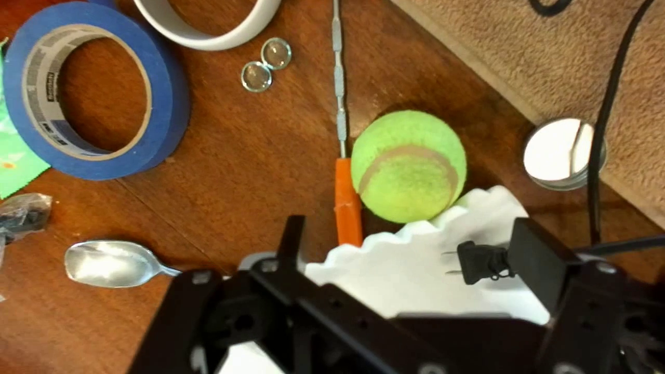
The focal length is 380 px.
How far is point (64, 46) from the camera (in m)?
0.246
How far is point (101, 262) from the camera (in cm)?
27.9
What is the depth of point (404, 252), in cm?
24.1
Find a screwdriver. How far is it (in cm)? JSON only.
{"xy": [347, 200], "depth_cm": 24.4}
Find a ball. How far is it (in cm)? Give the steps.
Position in the image: (407, 156)
Opposite edges: (352, 174), (465, 157)
Size in pixels = √((465 − 352)² + (174 − 157)²) = 114 px
Real size ≈ 5.9 cm
Distance = focal length × real size / size in pixels = 380 × 5.9 / 114 = 19.7 cm
